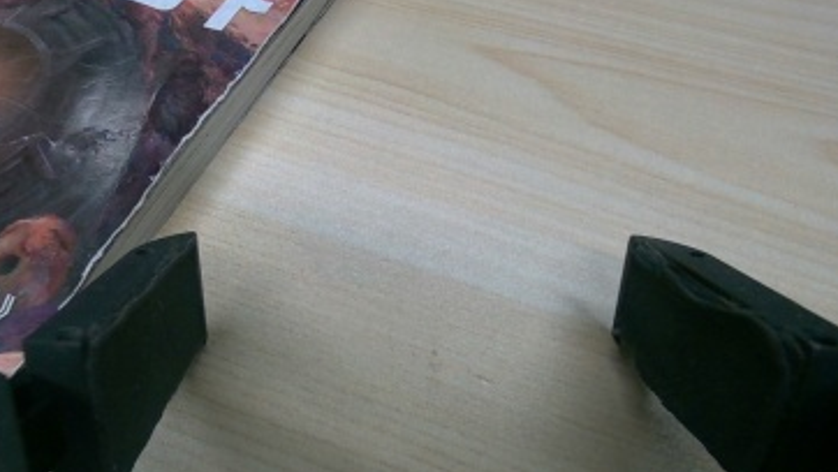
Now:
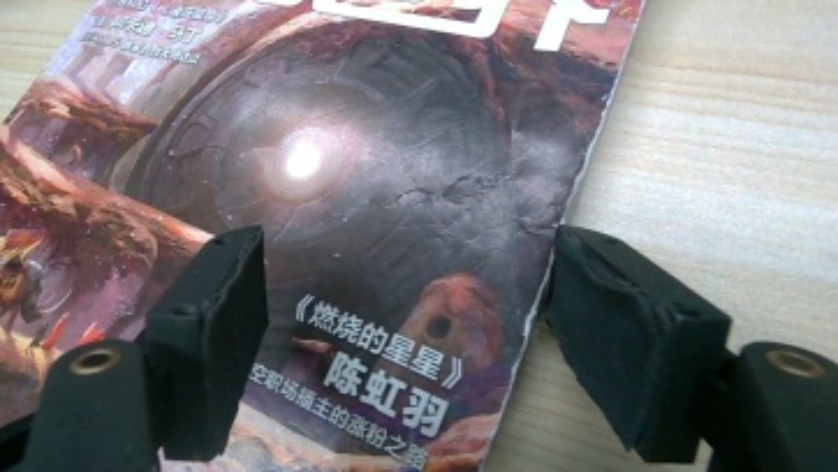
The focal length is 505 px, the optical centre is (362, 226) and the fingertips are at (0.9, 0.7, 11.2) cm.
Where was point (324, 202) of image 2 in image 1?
out of view
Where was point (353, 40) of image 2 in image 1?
out of view
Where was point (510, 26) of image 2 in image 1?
[191, 4]
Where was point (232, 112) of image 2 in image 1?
out of view
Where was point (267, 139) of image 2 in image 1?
out of view
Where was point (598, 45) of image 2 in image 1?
[253, 29]
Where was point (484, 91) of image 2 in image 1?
[144, 55]
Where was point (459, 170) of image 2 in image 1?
[89, 121]
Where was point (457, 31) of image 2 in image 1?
[142, 0]
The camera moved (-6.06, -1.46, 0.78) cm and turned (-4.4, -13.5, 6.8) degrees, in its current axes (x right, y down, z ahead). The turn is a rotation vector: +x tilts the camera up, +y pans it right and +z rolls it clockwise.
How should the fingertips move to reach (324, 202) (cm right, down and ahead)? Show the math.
Same point in image 1: out of view, so can't triangulate
Estimated depth ≈ 12.8 cm
Right of the camera = (x - centre x) * depth / focal length = (324 - 362) * 12.8 / 505 = -1.0 cm
Down from the camera = (y - centre y) * depth / focal length = (202 - 226) * 12.8 / 505 = -0.6 cm
Offset = (right, down, depth) - fingertips = (-1.0, -0.6, 12.8) - (0.9, 0.7, 11.2) = (-1.9, -1.3, 1.6) cm
Between the fingers? no
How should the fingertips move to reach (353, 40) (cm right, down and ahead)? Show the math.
Same point in image 1: out of view, so can't triangulate
Estimated depth ≈ 14.7 cm
Right of the camera = (x - centre x) * depth / focal length = (353 - 362) * 14.7 / 505 = -0.3 cm
Down from the camera = (y - centre y) * depth / focal length = (40 - 226) * 14.7 / 505 = -5.4 cm
Offset = (right, down, depth) - fingertips = (-0.3, -5.4, 14.7) - (0.9, 0.7, 11.2) = (-1.2, -6.1, 3.5) cm
Between the fingers? no
